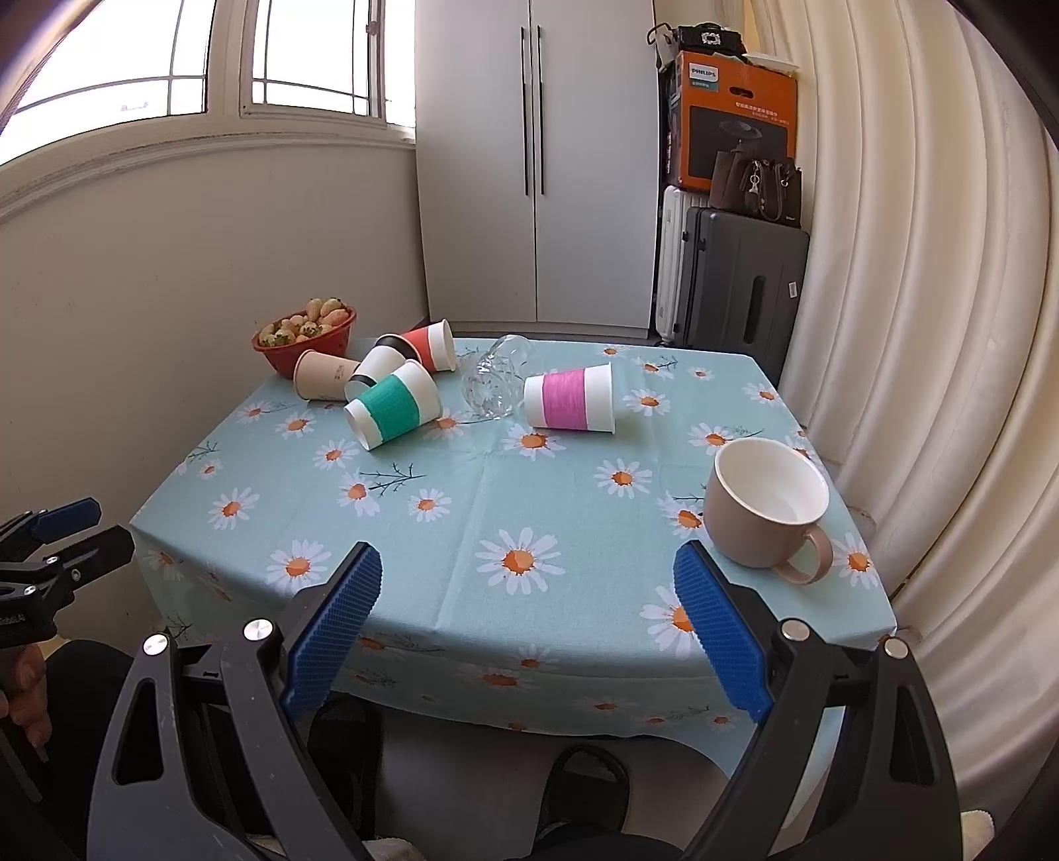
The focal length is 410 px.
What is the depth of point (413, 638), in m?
0.258
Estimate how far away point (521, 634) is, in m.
0.252
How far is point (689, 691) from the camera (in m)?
0.249
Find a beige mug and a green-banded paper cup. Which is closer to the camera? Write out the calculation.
Beige mug: pixel (766, 497), depth ≈ 30.7 cm
Green-banded paper cup: pixel (402, 402), depth ≈ 40.8 cm
Compare the depths: 30.7 < 40.8
Closer to the camera: beige mug
